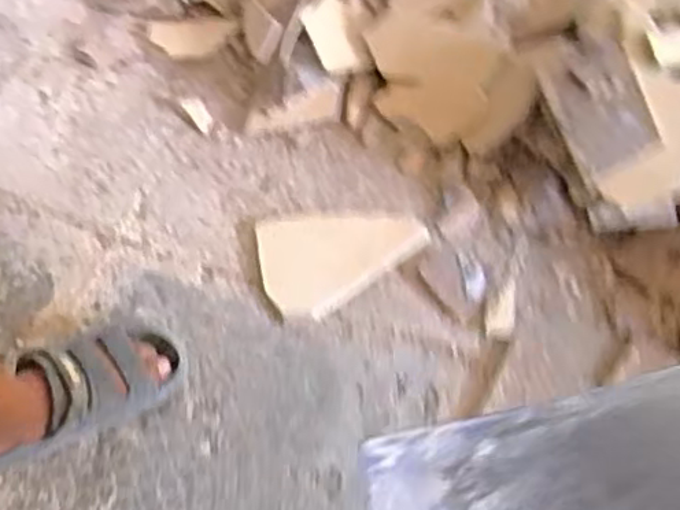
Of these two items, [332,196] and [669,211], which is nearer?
[669,211]

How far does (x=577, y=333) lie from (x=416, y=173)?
1.003 ft

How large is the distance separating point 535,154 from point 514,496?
0.562 metres

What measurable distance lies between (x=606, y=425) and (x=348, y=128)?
0.644 meters

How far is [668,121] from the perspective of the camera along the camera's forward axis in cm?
101.7

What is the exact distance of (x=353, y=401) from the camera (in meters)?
1.021

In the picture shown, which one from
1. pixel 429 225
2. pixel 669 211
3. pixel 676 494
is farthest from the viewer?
pixel 429 225

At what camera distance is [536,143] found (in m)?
1.094

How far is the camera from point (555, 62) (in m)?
1.093

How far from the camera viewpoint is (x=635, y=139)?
1011 mm

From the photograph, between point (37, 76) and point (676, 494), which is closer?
point (676, 494)

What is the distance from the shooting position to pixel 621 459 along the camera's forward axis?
66.4 centimetres

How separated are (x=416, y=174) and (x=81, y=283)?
0.475m

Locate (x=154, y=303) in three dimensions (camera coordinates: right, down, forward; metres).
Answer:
(-0.242, 0.063, 1.075)

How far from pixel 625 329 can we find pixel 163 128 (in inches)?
27.44

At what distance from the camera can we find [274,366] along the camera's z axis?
3.409 feet

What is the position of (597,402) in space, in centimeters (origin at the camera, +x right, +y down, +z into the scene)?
(20.1, 11.5, 64.7)

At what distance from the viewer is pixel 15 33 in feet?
4.352

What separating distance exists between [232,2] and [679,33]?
0.655 m

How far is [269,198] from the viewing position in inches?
45.55

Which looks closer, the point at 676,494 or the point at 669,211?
the point at 676,494

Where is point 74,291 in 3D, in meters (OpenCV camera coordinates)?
(-0.351, 0.048, 1.092)

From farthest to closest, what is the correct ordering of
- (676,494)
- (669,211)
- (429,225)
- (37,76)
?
(37,76) → (429,225) → (669,211) → (676,494)
